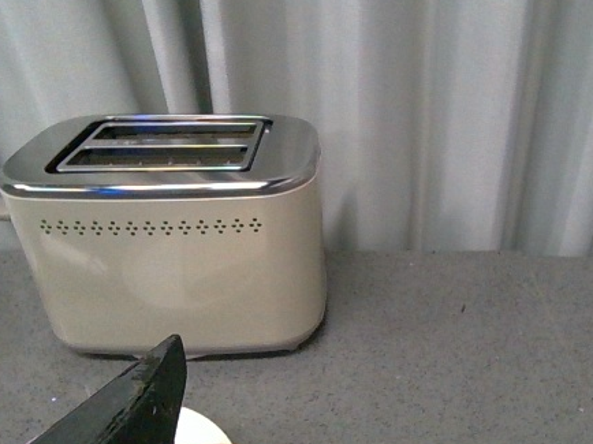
### For someone facing the lens head-on, which arm, left or right, could reach the toaster without crossing their body?
right

### If I nudge the toaster horizontally to decrease its separation from the gripper, does it move right or left?
right

